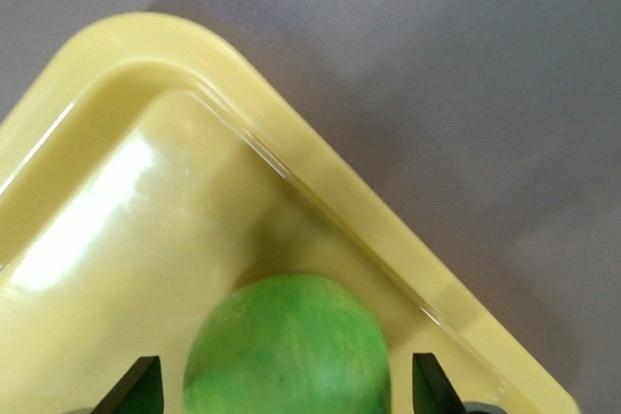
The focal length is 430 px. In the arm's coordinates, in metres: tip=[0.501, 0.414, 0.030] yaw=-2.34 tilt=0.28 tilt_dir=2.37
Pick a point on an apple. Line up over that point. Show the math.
Apple: at (287, 384)
Spot straight below the gripper: (287, 362)
Error right in the image ≈ 0.002 m
Error up in the image ≈ 0.019 m, ignoring height (the point only appears below the landing spot because of the viewpoint)
Image right, in the arm's axes = (cos(yaw), sin(yaw)) = (cos(-2.34), sin(-2.34)) = (-0.696, -0.718)
Image up, in the arm's axes = (-sin(yaw), cos(yaw)) = (0.718, -0.696)
Move = error right × image right + error up × image up = 0.002 × (-0.696, -0.718) + 0.019 × (0.718, -0.696) = (0.012, -0.015) m
Goal = tip + move = (0.501, 0.414) + (0.012, -0.015) = (0.513, 0.399) m
Length of the move = √(0.012² + (-0.015)²) = 0.019 m
Lined up before moving (within 0.02 m)? 0.019 < 0.02, so yes
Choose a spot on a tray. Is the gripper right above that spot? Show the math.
Tray: at (151, 179)
Spot straight below the gripper: (287, 362)
Error right in the image ≈ -0.051 m
Error up in the image ≈ 0.067 m
Image right, in the arm's axes = (cos(yaw), sin(yaw)) = (cos(-2.34), sin(-2.34)) = (-0.696, -0.718)
Image up, in the arm's axes = (-sin(yaw), cos(yaw)) = (0.718, -0.696)
Move = error right × image right + error up × image up = -0.051 × (-0.696, -0.718) + 0.067 × (0.718, -0.696) = (0.084, -0.010) m
Goal = tip + move = (0.501, 0.414) + (0.084, -0.010) = (0.585, 0.404) m
Length of the move = √(0.084² + (-0.010)²) = 0.085 m
Lined up (within 0.02 m)? 0.085 ≥ 0.02, so no
